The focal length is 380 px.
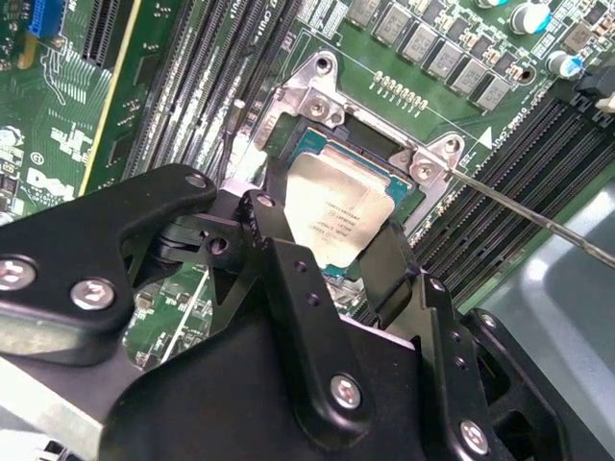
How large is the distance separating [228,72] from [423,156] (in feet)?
0.252

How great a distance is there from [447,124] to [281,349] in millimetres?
109

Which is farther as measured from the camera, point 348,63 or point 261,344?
point 348,63

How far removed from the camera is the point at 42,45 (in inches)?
5.18

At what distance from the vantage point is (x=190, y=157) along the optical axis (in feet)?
0.490

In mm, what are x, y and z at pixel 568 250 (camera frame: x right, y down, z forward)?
(111, 9, 159)

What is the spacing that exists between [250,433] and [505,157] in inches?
5.25

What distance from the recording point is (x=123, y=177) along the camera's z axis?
0.495 ft

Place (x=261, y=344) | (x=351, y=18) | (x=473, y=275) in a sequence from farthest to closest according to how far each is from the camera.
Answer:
(x=473, y=275) > (x=351, y=18) > (x=261, y=344)

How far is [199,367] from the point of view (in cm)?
6.1

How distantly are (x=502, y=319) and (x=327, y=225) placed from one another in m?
0.091

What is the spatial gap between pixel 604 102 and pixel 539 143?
0.90 inches

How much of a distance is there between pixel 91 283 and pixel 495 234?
0.153 m

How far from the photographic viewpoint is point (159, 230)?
97mm

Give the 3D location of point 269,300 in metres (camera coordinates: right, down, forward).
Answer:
(-0.008, 0.015, 0.081)

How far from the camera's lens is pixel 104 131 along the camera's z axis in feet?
0.374

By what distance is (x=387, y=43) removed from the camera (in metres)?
0.125

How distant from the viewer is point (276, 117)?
14.0 centimetres

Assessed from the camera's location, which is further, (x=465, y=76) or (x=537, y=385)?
(x=465, y=76)

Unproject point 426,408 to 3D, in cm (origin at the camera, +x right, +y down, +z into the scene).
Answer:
(2.3, 3.5, 7.4)

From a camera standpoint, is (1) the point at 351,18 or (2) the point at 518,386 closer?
(2) the point at 518,386

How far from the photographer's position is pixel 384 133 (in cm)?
13.4

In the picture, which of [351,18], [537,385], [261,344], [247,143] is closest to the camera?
[261,344]
